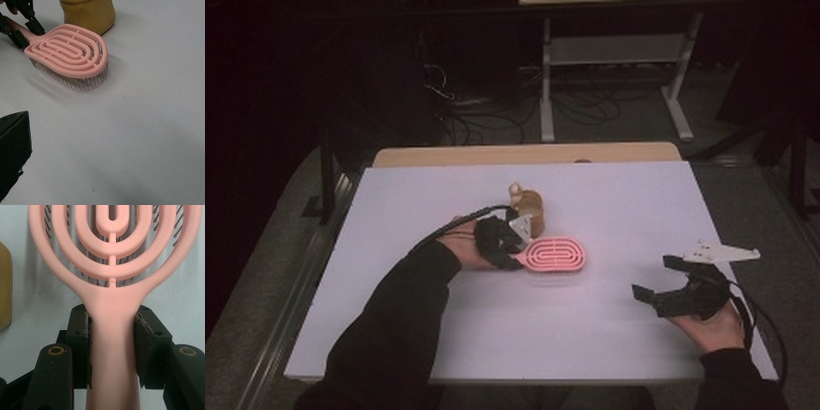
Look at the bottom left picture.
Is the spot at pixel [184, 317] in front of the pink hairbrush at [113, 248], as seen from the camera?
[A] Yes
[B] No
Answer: B
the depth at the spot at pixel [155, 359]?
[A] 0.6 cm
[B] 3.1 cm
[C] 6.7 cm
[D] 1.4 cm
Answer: C
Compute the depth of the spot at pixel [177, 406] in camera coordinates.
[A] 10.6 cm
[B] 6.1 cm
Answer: B
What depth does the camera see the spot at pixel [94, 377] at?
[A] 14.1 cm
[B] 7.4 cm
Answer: B
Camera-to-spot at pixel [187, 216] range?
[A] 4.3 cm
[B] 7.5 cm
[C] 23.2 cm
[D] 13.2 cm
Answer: B
